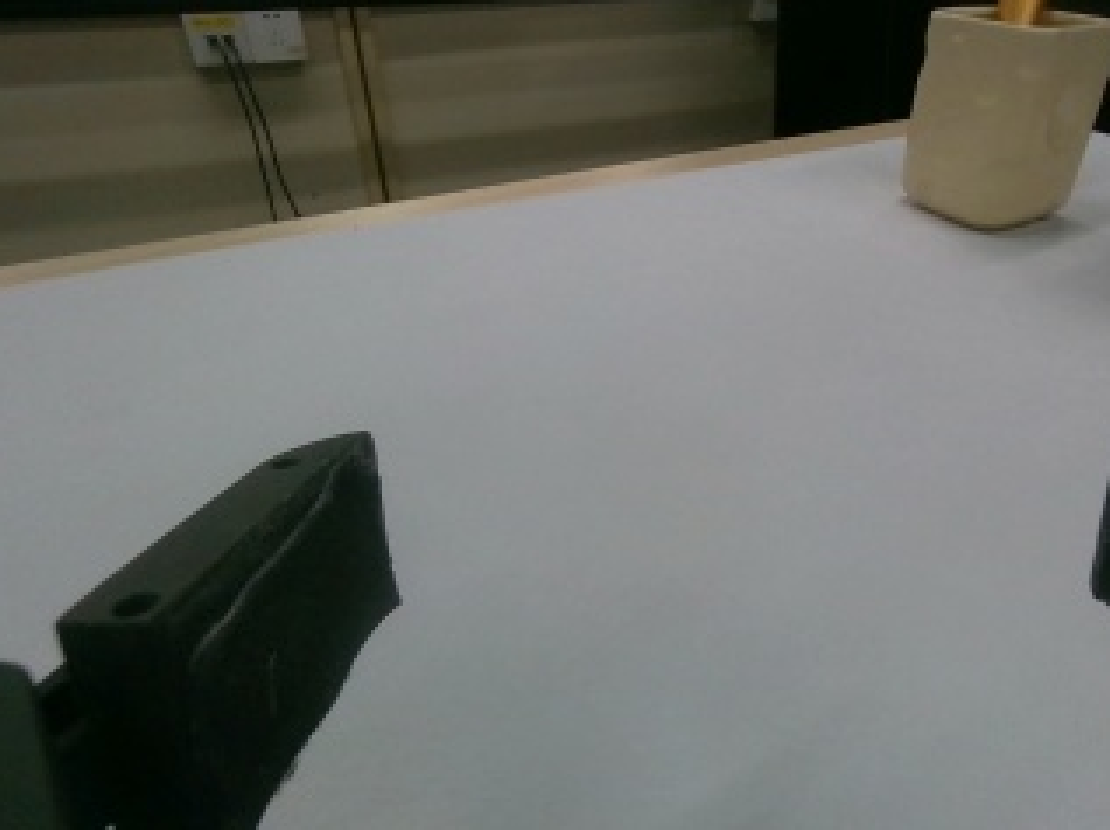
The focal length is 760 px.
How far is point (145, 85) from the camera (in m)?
1.168
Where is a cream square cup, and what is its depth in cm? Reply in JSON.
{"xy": [1006, 110], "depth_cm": 40.0}
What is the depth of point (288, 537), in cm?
7.3
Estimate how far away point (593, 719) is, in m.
0.177
